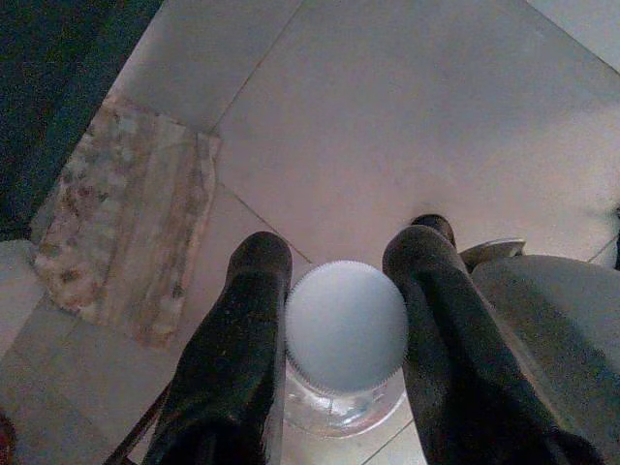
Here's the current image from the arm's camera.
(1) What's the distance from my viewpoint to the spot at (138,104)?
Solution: 0.662 meters from the camera.
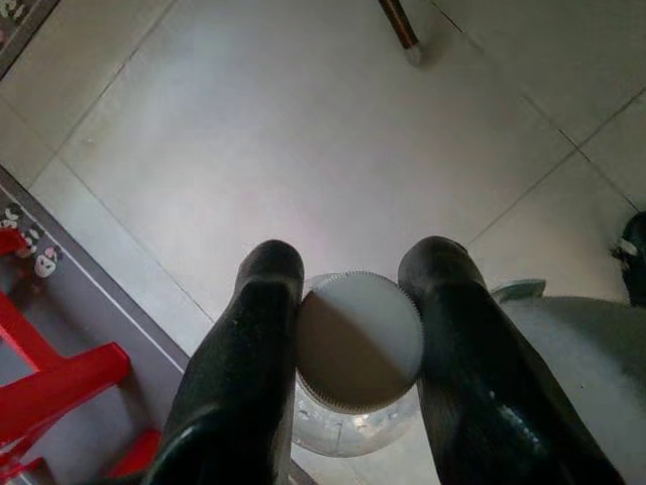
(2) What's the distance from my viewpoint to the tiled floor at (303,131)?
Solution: 0.610 meters from the camera.
